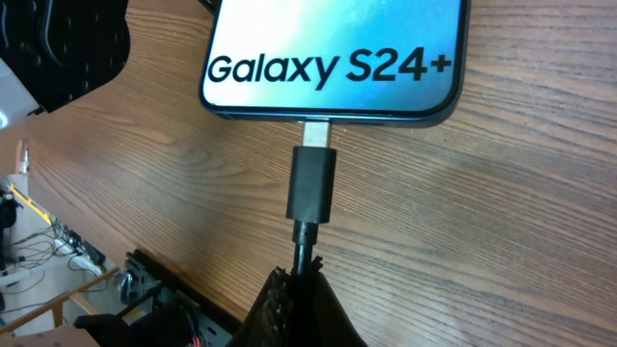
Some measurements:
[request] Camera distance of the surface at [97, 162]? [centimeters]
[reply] approx. 54.7 cm
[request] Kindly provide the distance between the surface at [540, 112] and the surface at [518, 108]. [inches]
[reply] approx. 0.6 in
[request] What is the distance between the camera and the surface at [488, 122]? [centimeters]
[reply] approx. 25.1 cm
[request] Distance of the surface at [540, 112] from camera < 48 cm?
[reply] yes
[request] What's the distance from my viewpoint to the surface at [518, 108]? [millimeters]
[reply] approx. 240 mm
